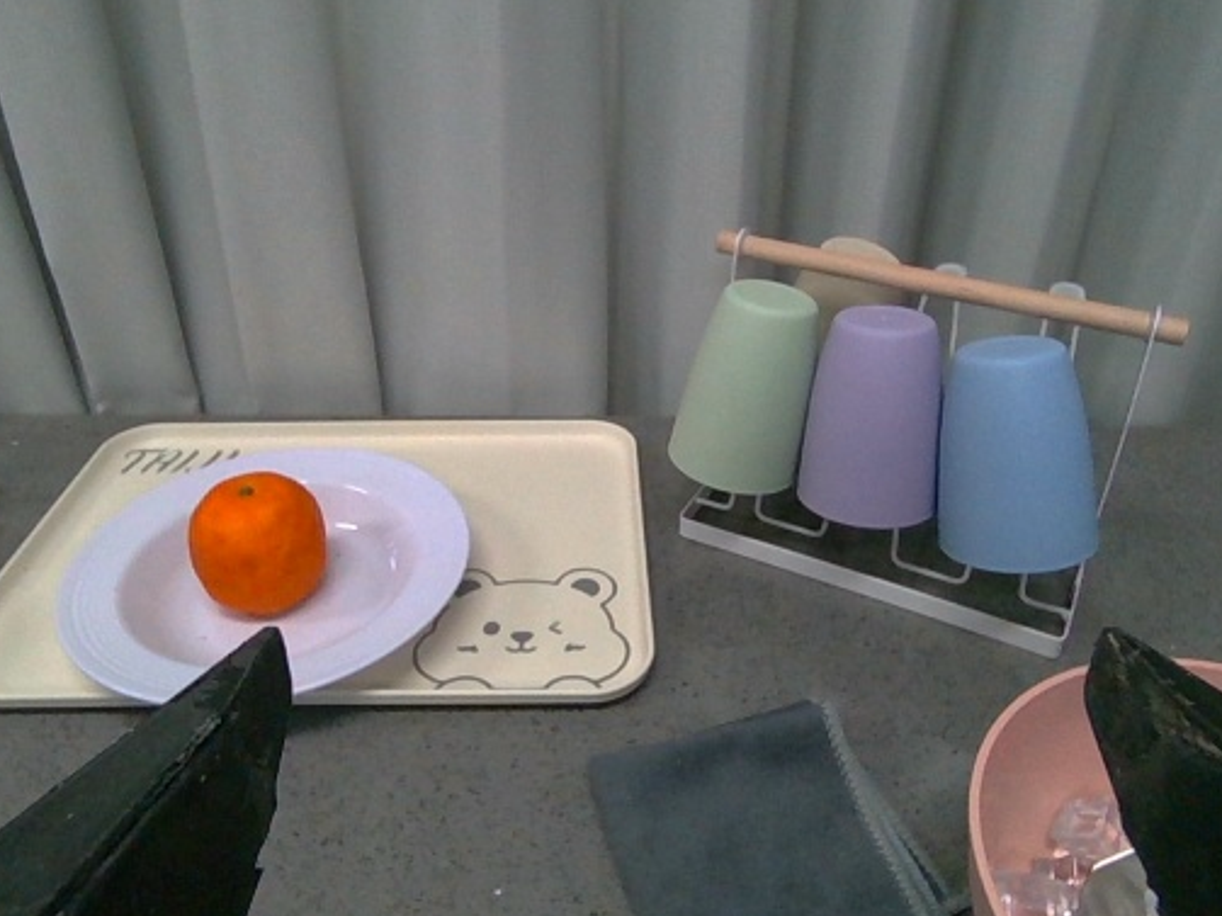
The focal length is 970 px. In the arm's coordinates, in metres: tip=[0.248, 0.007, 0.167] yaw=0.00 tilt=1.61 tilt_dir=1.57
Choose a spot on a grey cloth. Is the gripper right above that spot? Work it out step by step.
Grey cloth: at (759, 851)
Spot straight below the gripper: below the image
Error right in the image ≈ 0.057 m
Error up in the image ≈ 0.203 m
Image right, in the arm's axes = (cos(yaw), sin(yaw)) = (cos(0.00), sin(0.00)) = (1.000, 0.000)
Image up, in the arm's axes = (-sin(yaw), cos(yaw)) = (0.000, 1.000)
Move = error right × image right + error up × image up = 0.057 × (1.000, 0.000) + 0.203 × (0.000, 1.000) = (0.057, 0.203) m
Target = tip + move = (0.248, 0.007) + (0.057, 0.203) = (0.305, 0.210) m
Distance to move = √(0.057² + 0.203²) = 0.211 m
Lined up (within 0.02 m)? 0.211 ≥ 0.02, so no
